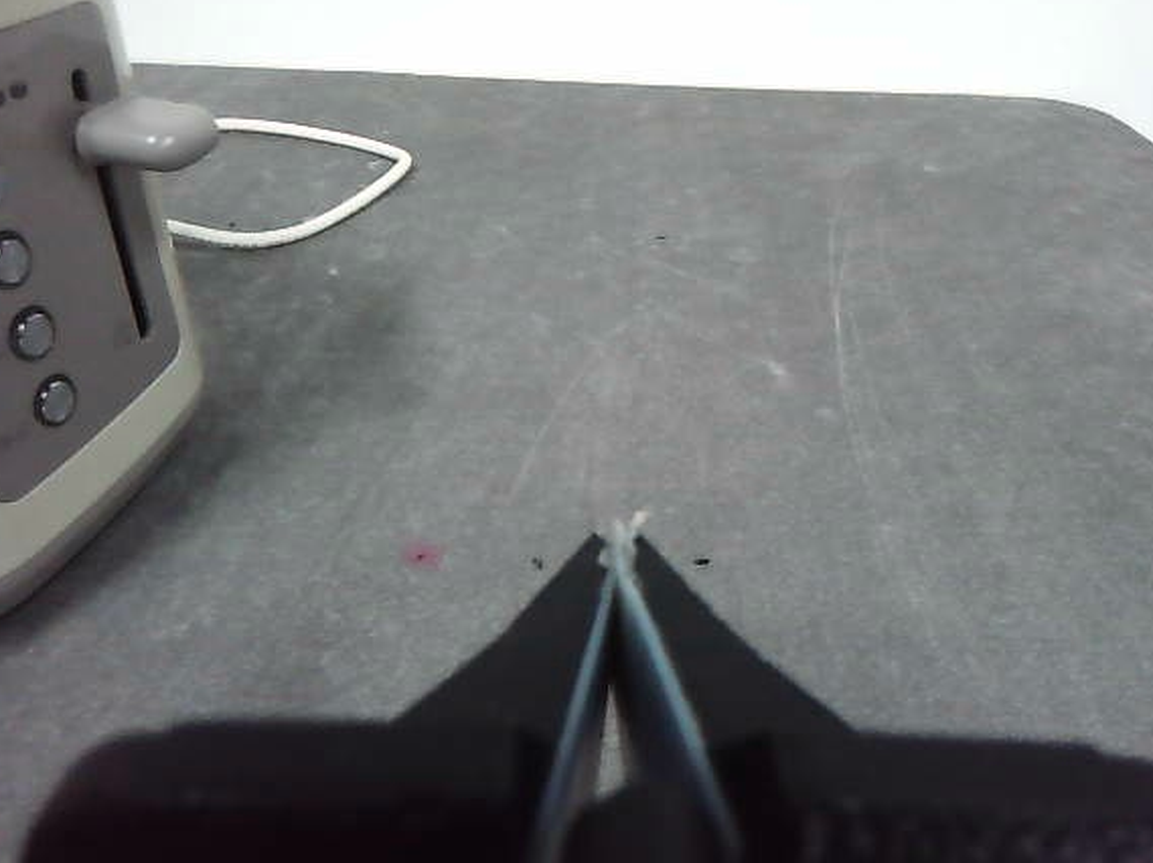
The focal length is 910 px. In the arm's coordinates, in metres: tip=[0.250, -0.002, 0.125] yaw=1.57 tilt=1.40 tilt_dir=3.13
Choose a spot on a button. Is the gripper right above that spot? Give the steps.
Button: pixel (33, 325)
Going straight down, the gripper lands: below the picture
Gap right in the picture ≈ -0.148 m
Gap up in the picture ≈ 0.103 m
Picture right, in the arm's axes = (cos(yaw), sin(yaw)) = (cos(1.57), sin(1.57)) = (0.001, 1.000)
Picture up, in the arm's axes = (-sin(yaw), cos(yaw)) = (-1.000, 0.001)
Move = gap right × picture right + gap up × picture up = -0.148 × (0.001, 1.000) + 0.103 × (-1.000, 0.001) = (-0.103, -0.148) m
Target = tip + move = (0.250, -0.002) + (-0.103, -0.148) = (0.147, -0.150) m
Distance to move = √((-0.103)² + (-0.148)²) = 0.180 m
Lined up (within 0.02 m)? 0.180 ≥ 0.02, so no
